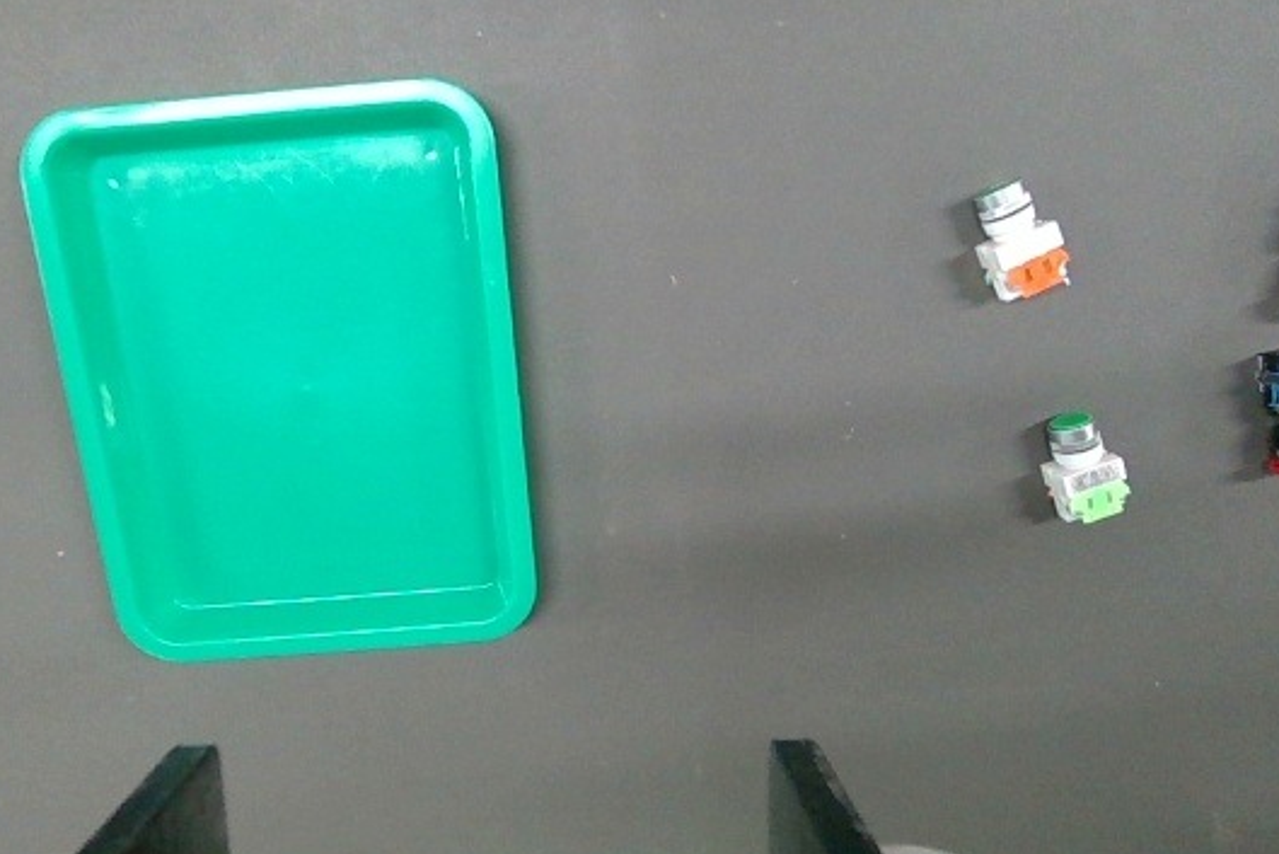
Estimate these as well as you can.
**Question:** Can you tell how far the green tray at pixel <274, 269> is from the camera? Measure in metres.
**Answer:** 0.556

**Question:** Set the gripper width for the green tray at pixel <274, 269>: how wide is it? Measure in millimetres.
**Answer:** 264

